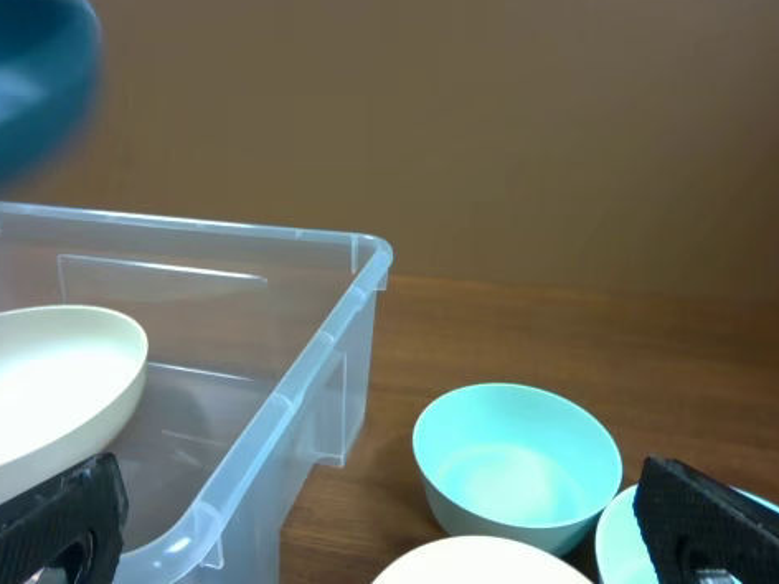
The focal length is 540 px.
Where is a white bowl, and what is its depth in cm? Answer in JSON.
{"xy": [5, 393], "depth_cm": 38.3}
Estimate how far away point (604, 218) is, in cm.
58.2
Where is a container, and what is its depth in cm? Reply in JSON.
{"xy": [251, 297], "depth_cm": 40.8}
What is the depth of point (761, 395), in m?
0.44
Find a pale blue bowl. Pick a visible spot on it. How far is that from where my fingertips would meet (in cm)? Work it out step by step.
Where the fingertips would meet: at (393, 481), depth ≈ 9.5 cm
Pale blue bowl: at (515, 451), depth ≈ 36.4 cm
Ahead = object depth - fingertip depth = 36.4 - 9.5 = 26.9 cm
Right of the fingertips ≈ 8.3 cm
Down from the fingertips ≈ 7.8 cm
Total distance = sqrt(ahead^2 + right^2 + down^2) = sqrt(26.9^2 + 8.3^2 + 7.8^2) = 29.2 cm
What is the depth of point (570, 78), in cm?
52.7
